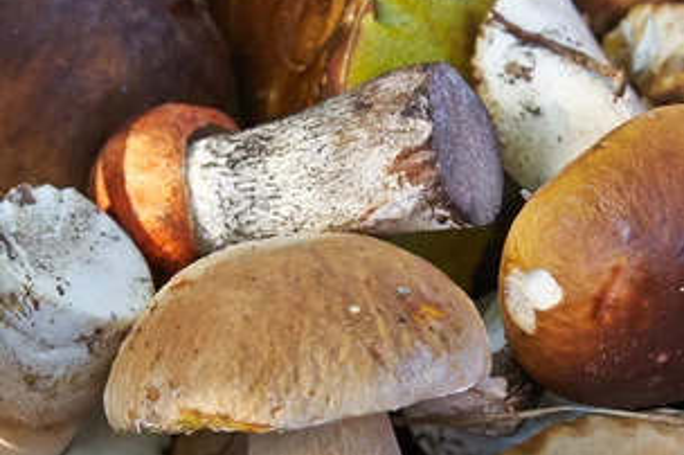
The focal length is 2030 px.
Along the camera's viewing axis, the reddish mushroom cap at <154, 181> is 48 cm out.
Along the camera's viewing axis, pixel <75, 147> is 51 cm out.
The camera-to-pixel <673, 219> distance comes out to 43 cm.
